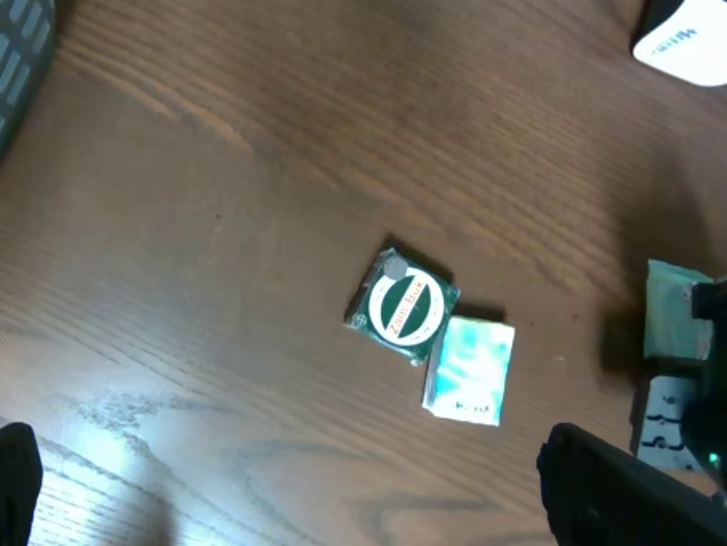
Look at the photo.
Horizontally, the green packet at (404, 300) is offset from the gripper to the right.
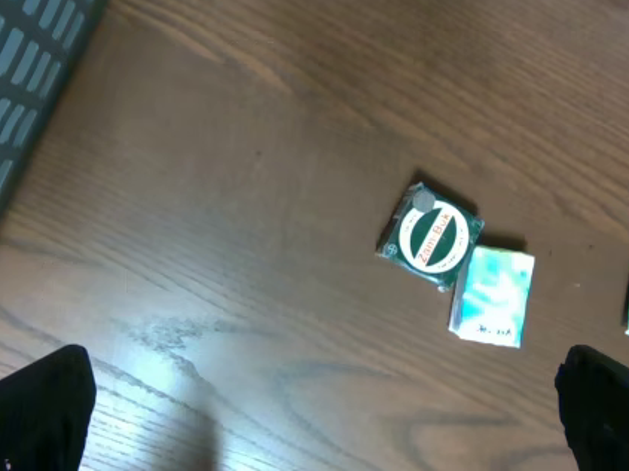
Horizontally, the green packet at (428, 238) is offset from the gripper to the right.
